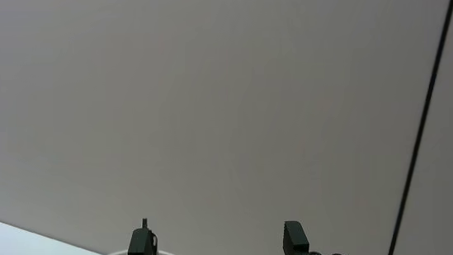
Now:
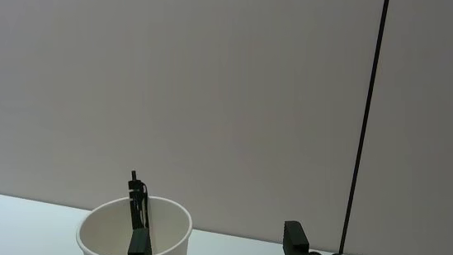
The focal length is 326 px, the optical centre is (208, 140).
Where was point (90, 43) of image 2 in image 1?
[117, 78]
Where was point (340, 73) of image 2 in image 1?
[384, 134]
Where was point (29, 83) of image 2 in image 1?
[51, 112]
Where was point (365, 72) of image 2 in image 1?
[413, 135]
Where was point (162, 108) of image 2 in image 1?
[184, 152]
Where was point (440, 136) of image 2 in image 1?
out of view
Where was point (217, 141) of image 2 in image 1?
[239, 194]
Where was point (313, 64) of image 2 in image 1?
[353, 122]
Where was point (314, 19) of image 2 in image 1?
[358, 74]
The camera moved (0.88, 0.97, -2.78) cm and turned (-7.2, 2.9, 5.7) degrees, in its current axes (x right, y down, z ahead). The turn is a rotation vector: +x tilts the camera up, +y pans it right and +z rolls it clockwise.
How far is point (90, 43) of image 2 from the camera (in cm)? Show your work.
Match in image 1: (117, 78)
Lens distortion: small
With the camera's turn undone = (117, 78) rotated by (7.2, -2.9, -5.7) degrees = (88, 44)
Parallax in x = 88 − 90 = -2 px, too small to triangulate
Depth by eye ≈ 38.8 cm
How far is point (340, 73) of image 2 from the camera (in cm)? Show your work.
Match in image 1: (384, 134)
Lens distortion: small
With the camera's turn undone = (384, 134) rotated by (7.2, -2.9, -5.7) degrees = (362, 77)
Parallax in x = 362 − 340 = 22 px
Pixels from centre = 362 − 208 = 154 px
Depth = (focal length × move right − pixels from centre × move ahead) / parallax = (326 × 0.88 − 154 × (-2.78)) / 22 = (286.88 − (-428.12)) / 22 = 715 / 22 = 32.5 cm
